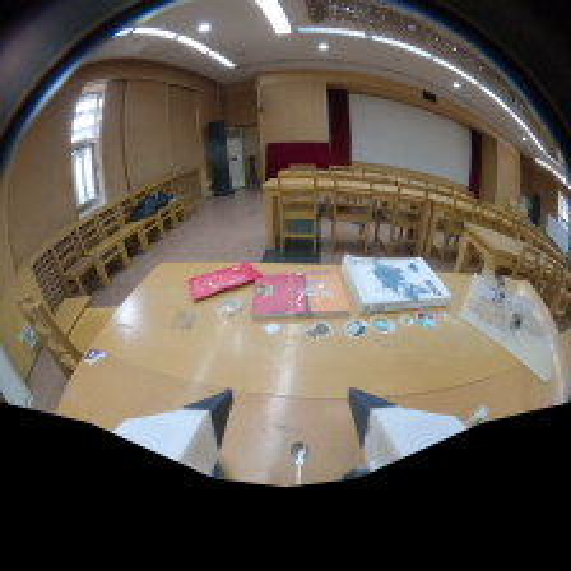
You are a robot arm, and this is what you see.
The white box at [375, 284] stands 3.6 cm high.
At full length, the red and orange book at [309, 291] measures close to 22.6 cm.
